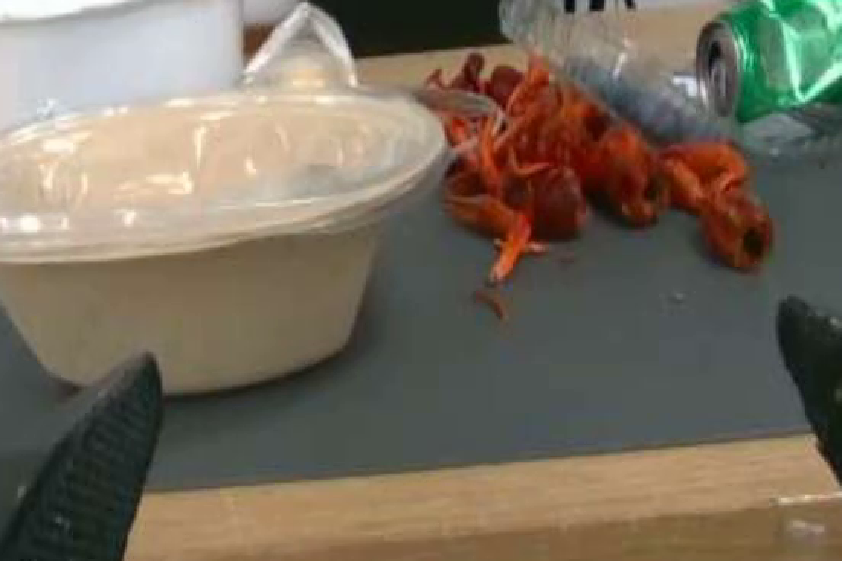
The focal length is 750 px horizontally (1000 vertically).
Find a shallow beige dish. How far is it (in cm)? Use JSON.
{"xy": [202, 230], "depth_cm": 23.3}
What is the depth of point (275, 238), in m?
0.250
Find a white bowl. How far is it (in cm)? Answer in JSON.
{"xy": [49, 44], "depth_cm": 43.4}
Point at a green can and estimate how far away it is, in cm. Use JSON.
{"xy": [832, 40], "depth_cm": 45.6}
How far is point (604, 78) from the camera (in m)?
0.456
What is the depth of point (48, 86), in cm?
44.5
